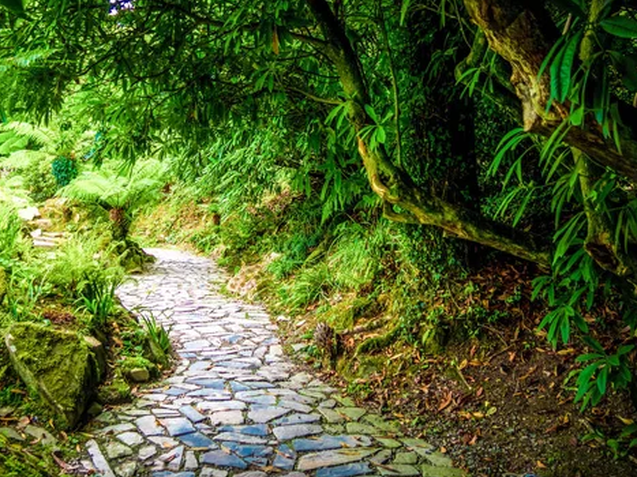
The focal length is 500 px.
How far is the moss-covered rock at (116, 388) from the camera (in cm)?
380.7
